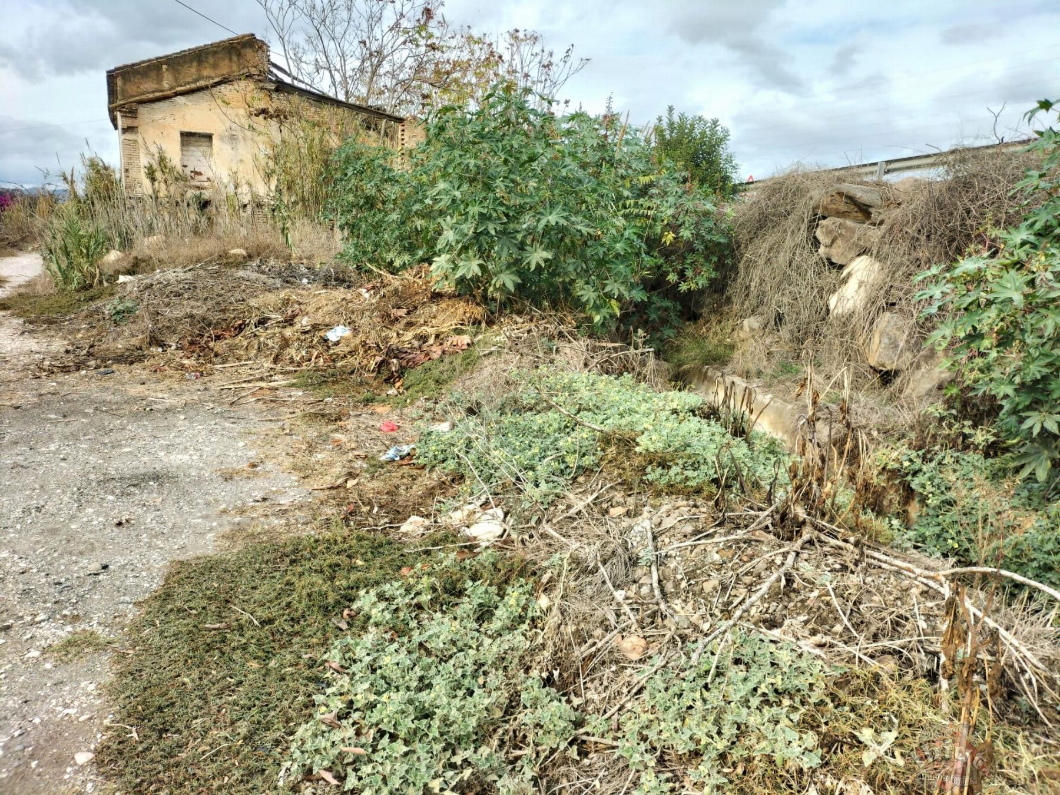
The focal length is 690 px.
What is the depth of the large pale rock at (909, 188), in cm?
657.8
